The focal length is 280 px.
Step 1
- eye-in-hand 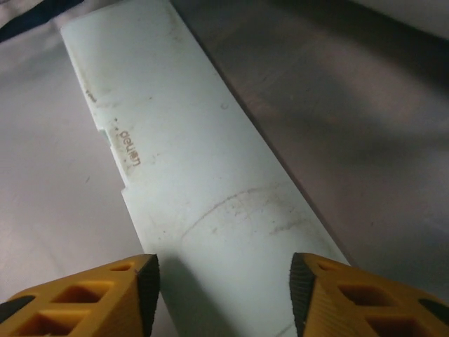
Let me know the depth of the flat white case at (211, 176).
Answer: It's about 4.3 in away.
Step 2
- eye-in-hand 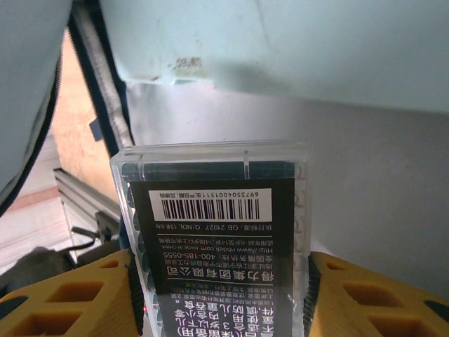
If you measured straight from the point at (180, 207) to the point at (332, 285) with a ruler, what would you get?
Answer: The distance is about 1.8 in.
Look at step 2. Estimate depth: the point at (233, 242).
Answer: The camera is 3.1 in from the point at (233, 242).
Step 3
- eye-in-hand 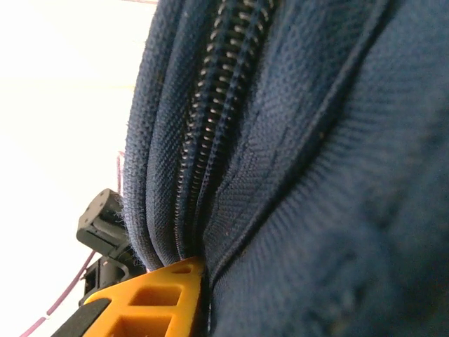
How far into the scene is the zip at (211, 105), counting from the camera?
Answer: Roughly 2.6 in.
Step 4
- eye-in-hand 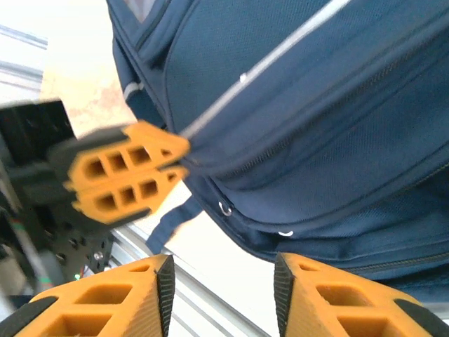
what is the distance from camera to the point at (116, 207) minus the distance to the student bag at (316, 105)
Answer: Roughly 0.9 in.
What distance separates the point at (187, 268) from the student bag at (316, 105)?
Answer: ~9.9 in
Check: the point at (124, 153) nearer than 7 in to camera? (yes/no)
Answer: Yes
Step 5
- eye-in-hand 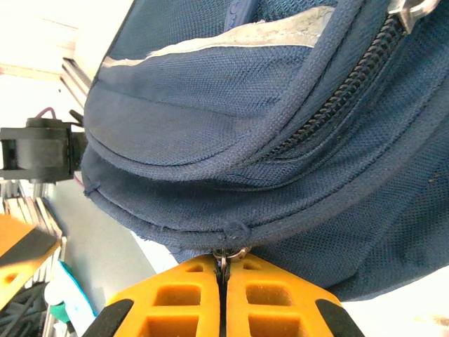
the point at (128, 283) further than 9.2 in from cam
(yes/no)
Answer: Yes
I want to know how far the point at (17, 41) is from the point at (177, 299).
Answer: approx 27.4 in
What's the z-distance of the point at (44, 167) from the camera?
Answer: Maybe 14.1 in.
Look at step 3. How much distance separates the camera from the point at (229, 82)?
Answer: I'd say 2.5 in.
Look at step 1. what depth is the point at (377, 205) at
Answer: That's 4.9 in.
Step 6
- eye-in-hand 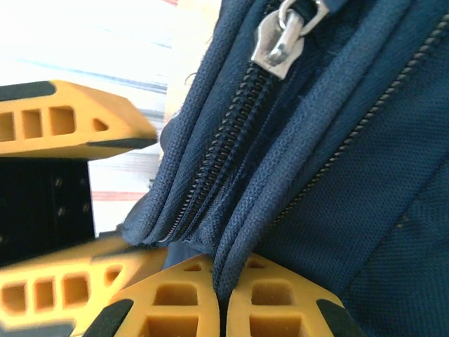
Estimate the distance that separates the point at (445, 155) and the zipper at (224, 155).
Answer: Around 2.4 in, point to point.
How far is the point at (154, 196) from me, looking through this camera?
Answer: 3.1 in from the camera.
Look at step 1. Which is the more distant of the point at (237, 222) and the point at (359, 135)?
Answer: The point at (359, 135) is deeper.
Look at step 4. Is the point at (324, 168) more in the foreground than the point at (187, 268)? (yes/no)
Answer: Yes
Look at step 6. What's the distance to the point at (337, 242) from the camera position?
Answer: It's about 3.2 in away.
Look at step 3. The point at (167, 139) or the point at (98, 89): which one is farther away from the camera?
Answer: Probably the point at (98, 89).
